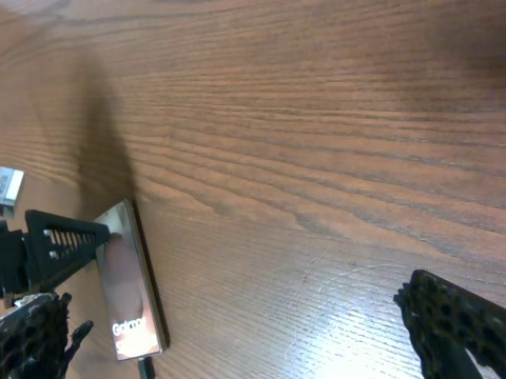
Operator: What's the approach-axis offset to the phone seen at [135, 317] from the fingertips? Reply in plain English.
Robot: About 7.6 inches, forward only.
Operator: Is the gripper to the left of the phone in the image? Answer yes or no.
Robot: no
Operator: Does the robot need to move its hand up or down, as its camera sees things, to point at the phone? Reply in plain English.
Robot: Go down to aim at the phone.
